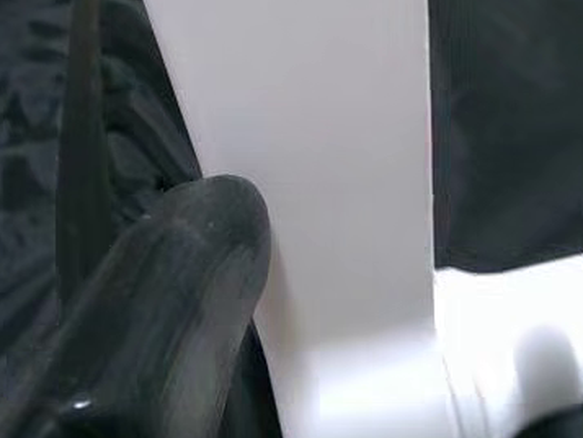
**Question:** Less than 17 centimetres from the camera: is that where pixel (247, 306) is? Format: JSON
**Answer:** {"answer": true}

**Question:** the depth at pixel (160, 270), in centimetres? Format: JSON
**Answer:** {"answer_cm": 7}

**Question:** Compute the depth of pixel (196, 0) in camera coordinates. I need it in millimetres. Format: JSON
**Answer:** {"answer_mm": 88}

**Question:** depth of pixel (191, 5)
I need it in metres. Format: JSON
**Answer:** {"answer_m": 0.09}

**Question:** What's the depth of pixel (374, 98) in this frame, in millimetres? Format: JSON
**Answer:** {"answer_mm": 96}

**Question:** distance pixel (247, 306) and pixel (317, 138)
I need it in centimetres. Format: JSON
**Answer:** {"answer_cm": 3}

